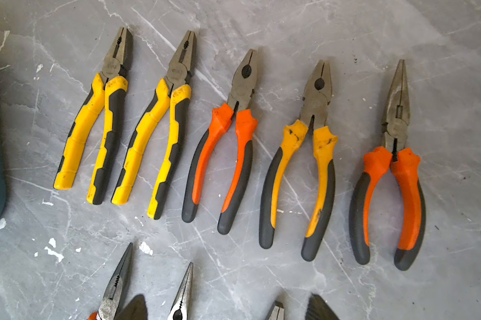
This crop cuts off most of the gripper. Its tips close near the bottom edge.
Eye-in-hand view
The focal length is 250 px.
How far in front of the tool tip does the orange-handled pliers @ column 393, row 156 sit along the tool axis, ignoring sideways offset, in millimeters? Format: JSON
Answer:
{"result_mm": 132}
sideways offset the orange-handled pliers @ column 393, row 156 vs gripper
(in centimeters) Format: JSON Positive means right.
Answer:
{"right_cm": 14.3}
